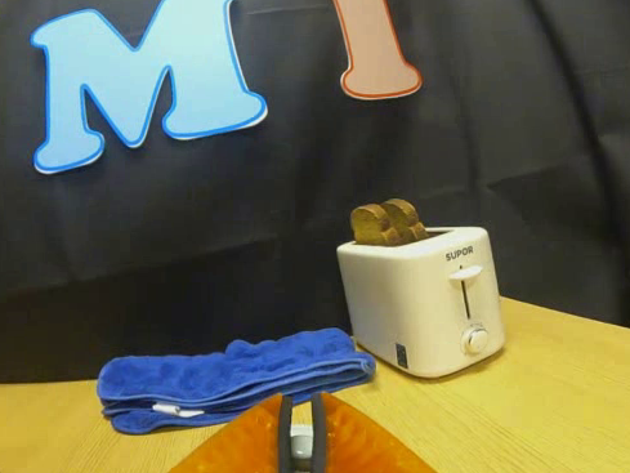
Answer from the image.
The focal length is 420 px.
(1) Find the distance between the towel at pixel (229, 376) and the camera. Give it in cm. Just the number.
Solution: 48.0
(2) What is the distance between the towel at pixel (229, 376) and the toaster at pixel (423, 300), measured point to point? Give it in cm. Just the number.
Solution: 25.8
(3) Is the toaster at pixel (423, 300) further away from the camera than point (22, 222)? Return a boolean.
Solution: False
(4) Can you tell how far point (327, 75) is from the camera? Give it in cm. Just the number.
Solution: 67.5
